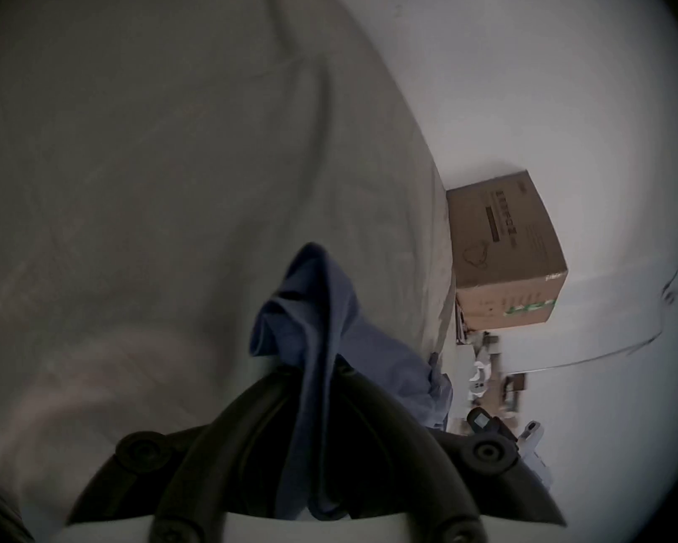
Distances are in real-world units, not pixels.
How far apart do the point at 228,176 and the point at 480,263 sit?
0.996 metres

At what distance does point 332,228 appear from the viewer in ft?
0.756

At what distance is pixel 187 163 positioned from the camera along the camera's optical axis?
11.2cm

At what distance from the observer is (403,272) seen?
15.26 inches

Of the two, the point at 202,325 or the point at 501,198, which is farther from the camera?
the point at 501,198

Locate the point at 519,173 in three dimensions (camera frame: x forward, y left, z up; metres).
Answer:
(0.948, -0.956, 0.478)

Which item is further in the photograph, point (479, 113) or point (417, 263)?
point (479, 113)

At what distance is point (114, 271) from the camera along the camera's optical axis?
0.079 meters

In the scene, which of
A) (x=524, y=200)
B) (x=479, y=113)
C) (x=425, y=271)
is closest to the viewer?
(x=425, y=271)

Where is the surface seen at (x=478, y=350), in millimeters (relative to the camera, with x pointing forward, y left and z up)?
(1199, -811, -466)

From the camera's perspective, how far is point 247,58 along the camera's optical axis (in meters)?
0.147

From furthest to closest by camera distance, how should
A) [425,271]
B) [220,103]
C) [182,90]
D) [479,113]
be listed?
[479,113] > [425,271] > [220,103] > [182,90]

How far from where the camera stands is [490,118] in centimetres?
76.9

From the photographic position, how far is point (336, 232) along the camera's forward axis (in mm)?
236

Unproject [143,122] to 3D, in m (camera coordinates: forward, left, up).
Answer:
(0.085, 0.109, 0.083)

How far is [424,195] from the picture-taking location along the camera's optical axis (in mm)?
621

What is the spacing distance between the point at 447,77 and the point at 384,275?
0.926m

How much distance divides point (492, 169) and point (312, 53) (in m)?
1.140

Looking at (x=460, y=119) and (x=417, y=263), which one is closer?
(x=417, y=263)

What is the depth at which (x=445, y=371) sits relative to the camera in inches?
25.36

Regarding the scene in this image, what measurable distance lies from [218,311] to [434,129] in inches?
44.74

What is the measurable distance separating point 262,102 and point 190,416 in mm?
239

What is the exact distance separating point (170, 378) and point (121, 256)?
0.223 ft
